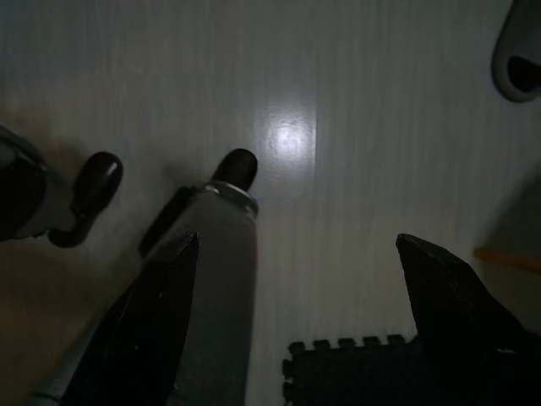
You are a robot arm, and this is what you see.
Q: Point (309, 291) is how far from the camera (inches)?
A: Around 25.9 inches.
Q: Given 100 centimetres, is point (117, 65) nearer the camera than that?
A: Yes.
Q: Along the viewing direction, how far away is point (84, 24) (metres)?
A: Around 0.579 metres.
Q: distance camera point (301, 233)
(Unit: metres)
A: Around 0.645 metres.
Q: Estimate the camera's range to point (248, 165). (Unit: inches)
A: Around 23.8 inches.
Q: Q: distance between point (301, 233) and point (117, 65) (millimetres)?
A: Around 435 millimetres.
